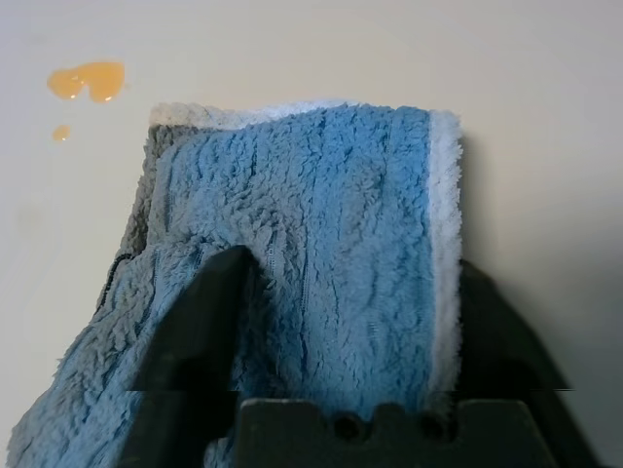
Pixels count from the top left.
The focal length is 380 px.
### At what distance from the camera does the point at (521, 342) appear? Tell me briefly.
About 7.9 cm from the camera.

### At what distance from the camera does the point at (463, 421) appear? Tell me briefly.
About 6.2 cm from the camera.

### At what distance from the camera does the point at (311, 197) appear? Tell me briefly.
About 11.1 cm from the camera.

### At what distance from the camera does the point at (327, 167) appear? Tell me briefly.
About 11.3 cm from the camera.

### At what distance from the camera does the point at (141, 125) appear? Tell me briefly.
About 18.2 cm from the camera.

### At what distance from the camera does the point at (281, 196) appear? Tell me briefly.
About 11.5 cm from the camera.

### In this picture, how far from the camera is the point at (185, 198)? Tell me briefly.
Somewhere near 12.7 cm.

